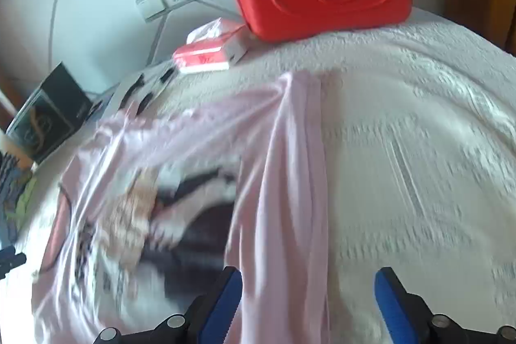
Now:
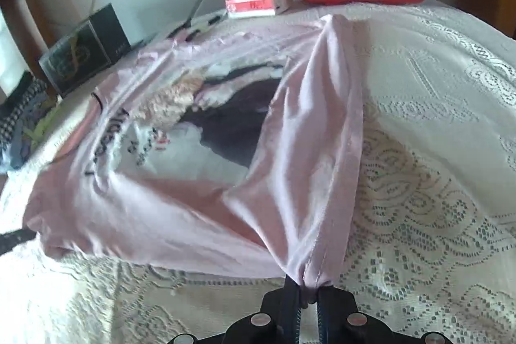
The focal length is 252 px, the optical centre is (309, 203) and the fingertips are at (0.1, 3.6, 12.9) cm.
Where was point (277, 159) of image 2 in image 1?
out of view
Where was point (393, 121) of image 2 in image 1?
[364, 277]
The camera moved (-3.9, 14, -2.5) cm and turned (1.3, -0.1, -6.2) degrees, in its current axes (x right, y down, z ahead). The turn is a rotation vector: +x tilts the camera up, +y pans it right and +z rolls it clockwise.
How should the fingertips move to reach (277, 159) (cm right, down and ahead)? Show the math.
In image 1: out of view, so can't triangulate
Depth: about 19.6 cm
Right of the camera = (x - centre x) * depth / focal length = (277 - 309) * 19.6 / 252 = -2.5 cm
Down from the camera = (y - centre y) * depth / focal length = (159 - 203) * 19.6 / 252 = -3.4 cm
From the fingertips = (right, down, depth) - fingertips = (-2.5, -3.4, 19.6) - (0.1, 3.6, 12.9) = (-2.6, -7.0, 6.7) cm
Would closing now pinch that exact spot? no
